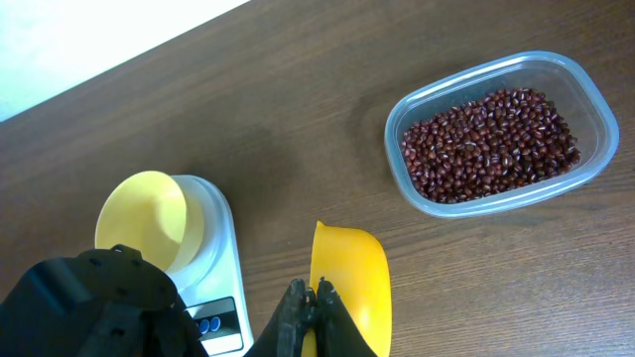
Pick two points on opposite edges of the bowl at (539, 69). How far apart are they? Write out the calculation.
Real span ≈ 12.3 cm
Edges: (477, 66), (523, 205)
Span in pixels = √((523 − 477)² + (205 − 66)²) = 146 px
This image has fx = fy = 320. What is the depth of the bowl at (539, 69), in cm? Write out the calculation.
Distance = focal length × real span / span in pixels = 320 × 12.3 / 146 = 27.0 cm
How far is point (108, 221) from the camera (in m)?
0.355
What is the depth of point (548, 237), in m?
0.287
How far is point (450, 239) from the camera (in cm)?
31.2
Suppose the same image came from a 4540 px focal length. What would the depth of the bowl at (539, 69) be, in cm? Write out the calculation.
Distance = focal length × real span / span in pixels = 4540 × 12.3 / 146 = 382.5 cm
